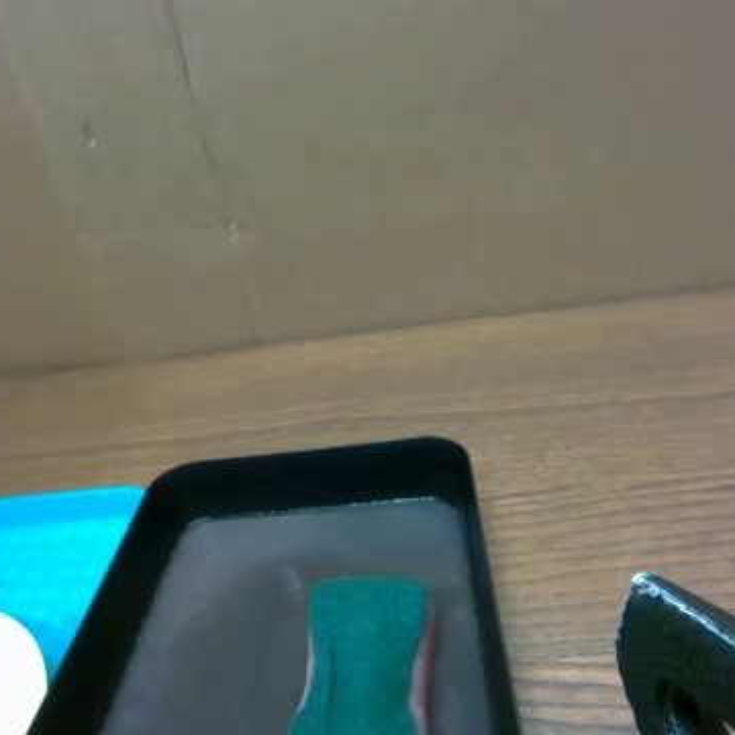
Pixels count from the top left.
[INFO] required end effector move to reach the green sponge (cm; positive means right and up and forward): [+3.0, -14.5, +14.5]
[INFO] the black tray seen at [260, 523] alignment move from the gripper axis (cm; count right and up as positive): [-2.5, -18.4]
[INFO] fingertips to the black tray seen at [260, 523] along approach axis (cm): 25.4
